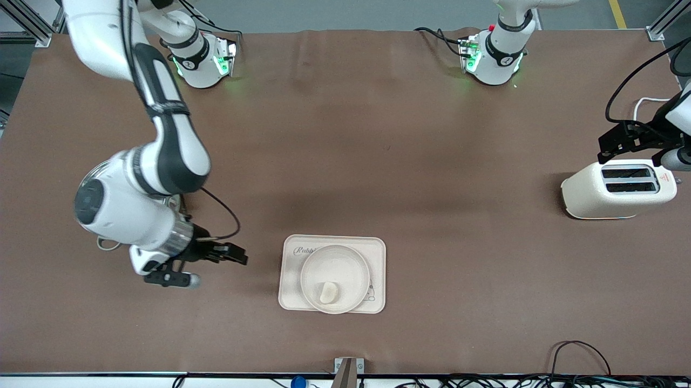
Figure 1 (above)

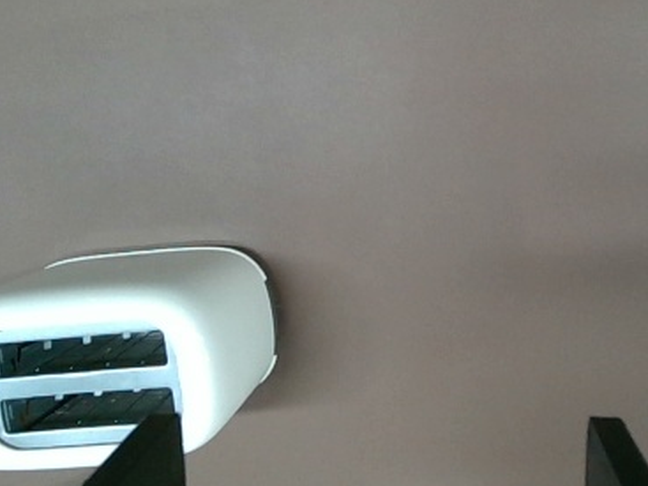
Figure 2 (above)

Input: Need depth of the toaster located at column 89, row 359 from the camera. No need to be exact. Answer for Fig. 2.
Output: Approximately 50 cm.
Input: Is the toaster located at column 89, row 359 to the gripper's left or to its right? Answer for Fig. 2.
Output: Left.
